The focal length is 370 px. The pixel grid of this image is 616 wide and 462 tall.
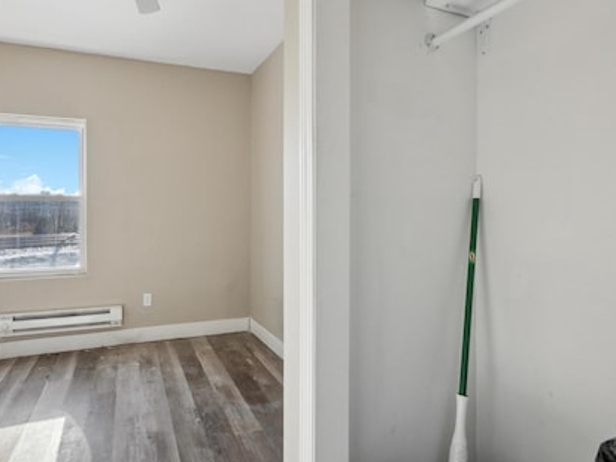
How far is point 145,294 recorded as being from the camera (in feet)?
10.7

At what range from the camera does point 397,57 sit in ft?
4.17

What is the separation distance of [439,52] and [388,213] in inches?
23.7

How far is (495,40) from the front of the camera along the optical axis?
1.39m

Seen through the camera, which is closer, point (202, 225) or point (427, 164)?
point (427, 164)

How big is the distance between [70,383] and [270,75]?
2904 mm

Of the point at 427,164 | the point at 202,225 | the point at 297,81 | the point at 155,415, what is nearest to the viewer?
the point at 297,81

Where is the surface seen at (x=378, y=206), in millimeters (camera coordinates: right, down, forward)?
(212, -83, 1246)

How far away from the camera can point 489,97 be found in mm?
1416

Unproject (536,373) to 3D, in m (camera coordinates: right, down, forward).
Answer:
(0.71, 0.45, 1.34)

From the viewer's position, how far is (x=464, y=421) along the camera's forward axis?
1.31m

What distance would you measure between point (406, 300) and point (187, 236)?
2.61m

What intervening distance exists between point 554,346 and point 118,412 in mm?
2184

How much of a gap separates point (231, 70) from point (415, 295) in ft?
10.00

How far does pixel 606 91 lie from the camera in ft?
3.77

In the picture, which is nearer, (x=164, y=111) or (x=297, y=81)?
(x=297, y=81)

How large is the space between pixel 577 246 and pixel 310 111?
2.89ft

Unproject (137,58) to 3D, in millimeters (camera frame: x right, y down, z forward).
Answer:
(-1566, -1578, 3128)

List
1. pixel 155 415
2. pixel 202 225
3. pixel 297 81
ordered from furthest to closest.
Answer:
1. pixel 202 225
2. pixel 155 415
3. pixel 297 81

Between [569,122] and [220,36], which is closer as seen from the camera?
[569,122]

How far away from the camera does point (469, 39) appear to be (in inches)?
56.0

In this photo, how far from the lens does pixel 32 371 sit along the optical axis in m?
2.53

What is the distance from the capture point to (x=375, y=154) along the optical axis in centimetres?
123
